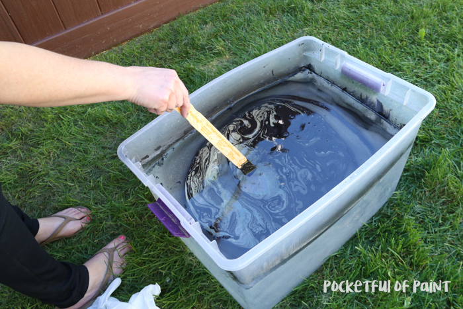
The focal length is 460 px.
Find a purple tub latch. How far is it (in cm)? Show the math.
Pixel: (168, 218)
Endpoints: (153, 202), (186, 237)
Apparent size = sqrt((186 - 153)**2 + (237 - 202)**2) = 48 px
Actual size ~ 9.3 cm
Depth = focal length * actual size / apparent size = 460 * 9.3 / 48 = 89.1 cm
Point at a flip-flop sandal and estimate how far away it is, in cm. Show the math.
Pixel: (63, 225)
Endpoints: (42, 245), (85, 207)
Apparent size = sqrt((85 - 42)**2 + (245 - 207)**2) = 57 px
Actual size ~ 14.3 cm
Depth = focal length * actual size / apparent size = 460 * 14.3 / 57 = 115.4 cm
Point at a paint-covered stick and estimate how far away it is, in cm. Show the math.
Pixel: (218, 140)
Endpoints: (177, 107), (251, 171)
Apparent size = sqrt((251 - 177)**2 + (171 - 107)**2) = 98 px
Actual size ~ 21.2 cm
Depth = focal length * actual size / apparent size = 460 * 21.2 / 98 = 99.5 cm
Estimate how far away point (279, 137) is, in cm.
115.1
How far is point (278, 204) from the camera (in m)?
1.021
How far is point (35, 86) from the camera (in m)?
0.718
